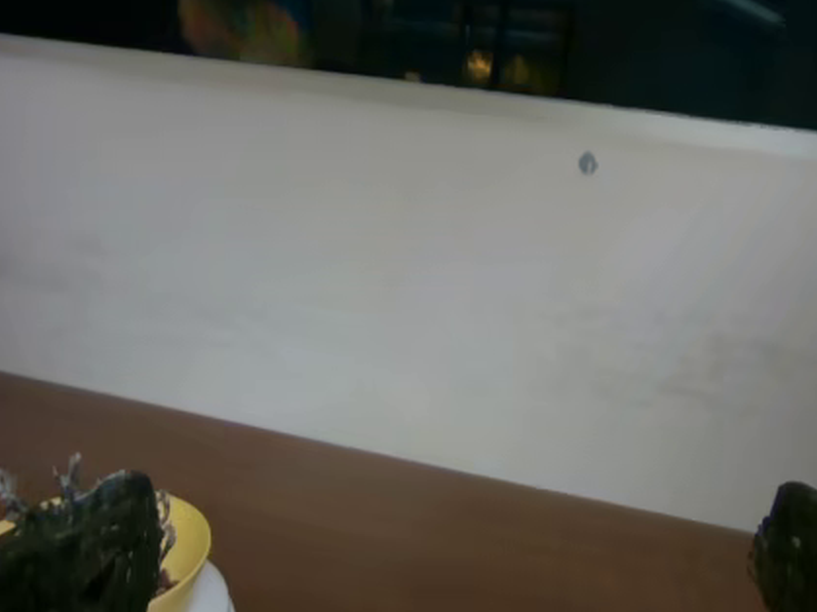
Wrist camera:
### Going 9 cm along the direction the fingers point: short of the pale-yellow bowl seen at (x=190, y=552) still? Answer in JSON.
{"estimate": true}

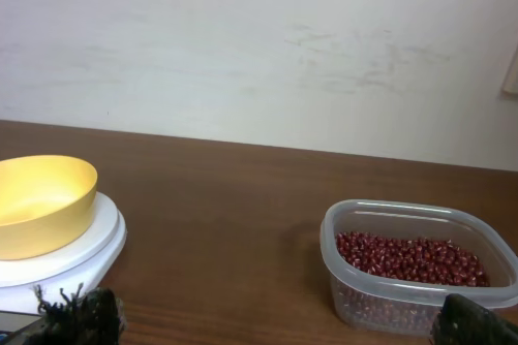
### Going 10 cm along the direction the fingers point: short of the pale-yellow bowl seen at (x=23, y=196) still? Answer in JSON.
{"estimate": true}

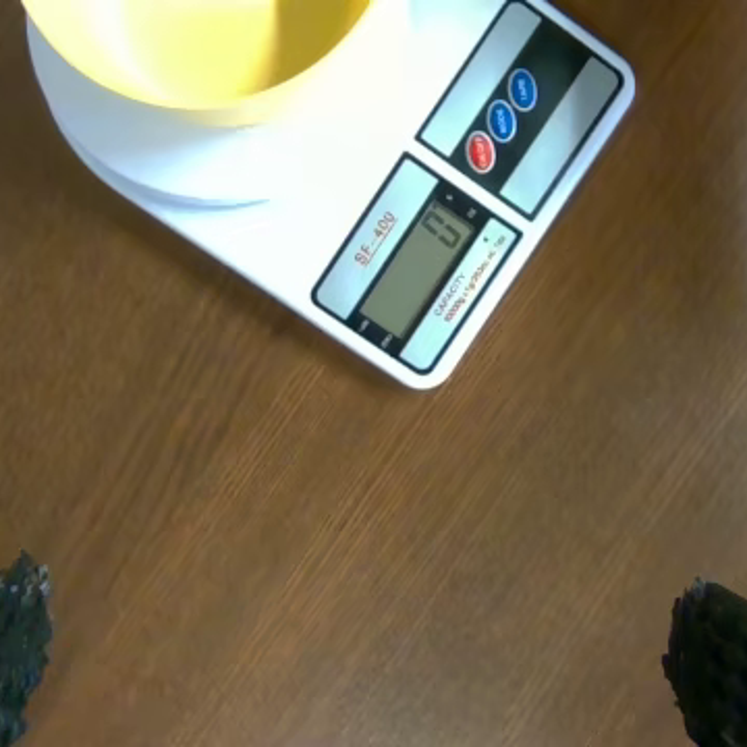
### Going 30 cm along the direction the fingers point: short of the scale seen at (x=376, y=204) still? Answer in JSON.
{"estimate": false}

